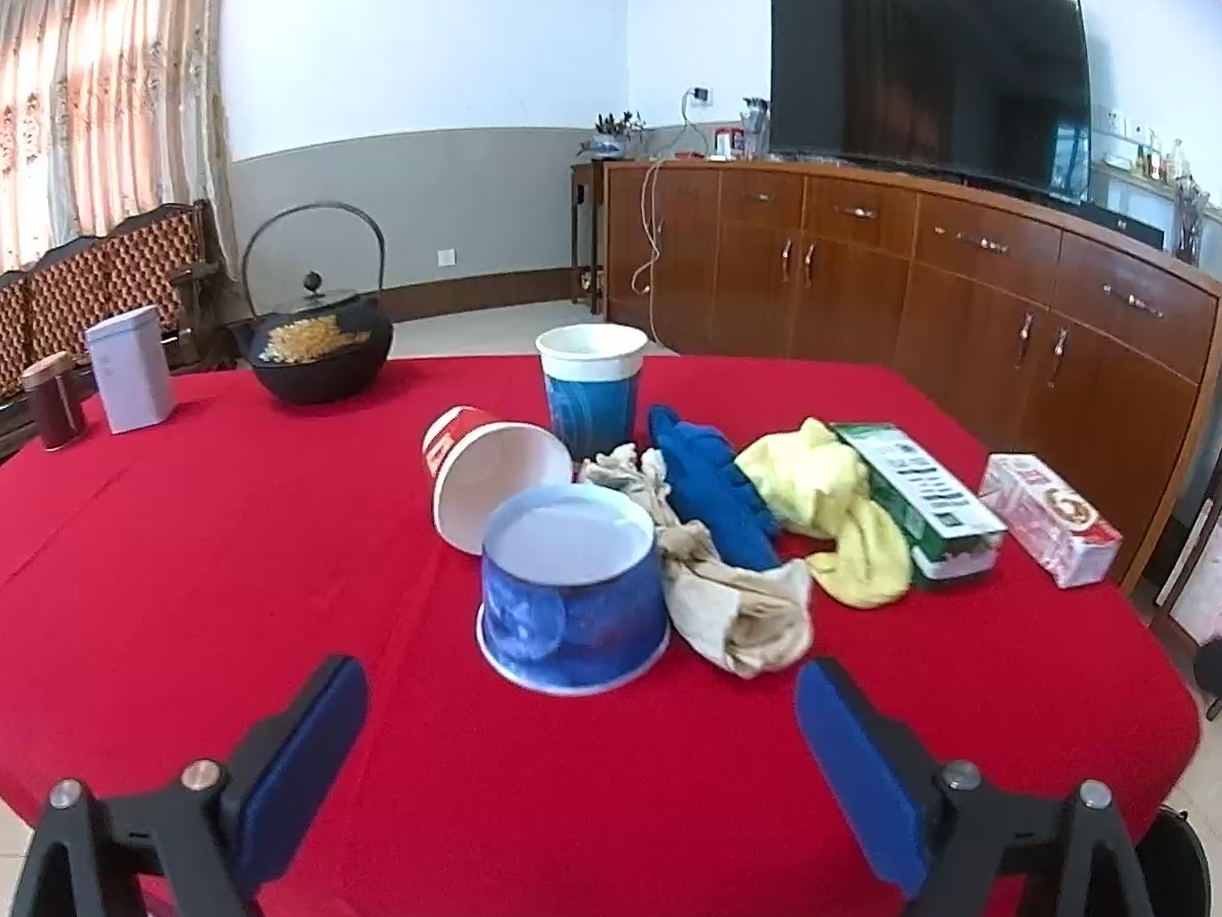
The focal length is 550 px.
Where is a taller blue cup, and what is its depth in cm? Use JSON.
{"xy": [593, 390], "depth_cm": 31.8}
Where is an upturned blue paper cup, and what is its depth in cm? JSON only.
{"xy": [571, 605], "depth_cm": 19.3}
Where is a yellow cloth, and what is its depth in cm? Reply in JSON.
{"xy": [835, 507], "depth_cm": 25.7}
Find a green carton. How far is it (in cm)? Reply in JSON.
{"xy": [925, 498], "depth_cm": 25.6}
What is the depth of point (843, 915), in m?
0.12
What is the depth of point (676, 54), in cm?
194.4
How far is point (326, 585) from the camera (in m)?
0.26
